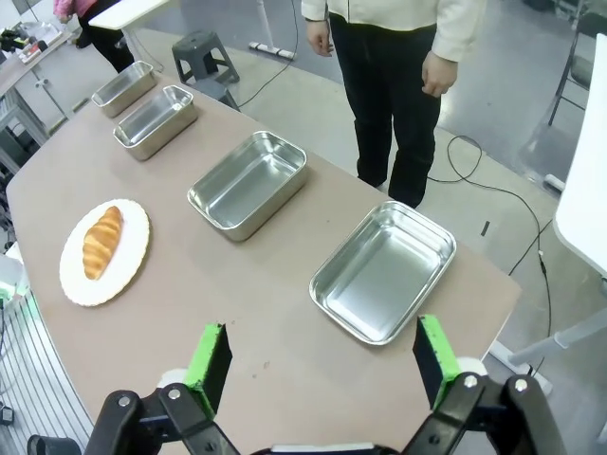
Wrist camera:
[request] Which side should I shove the white plate located at (87, 293) from, left or right, so it slides out of the frame across the more distant side edge?
[reply] left
[request] Is it false that the white plate located at (87, 293) sits left of the photo's centre?
[reply] no
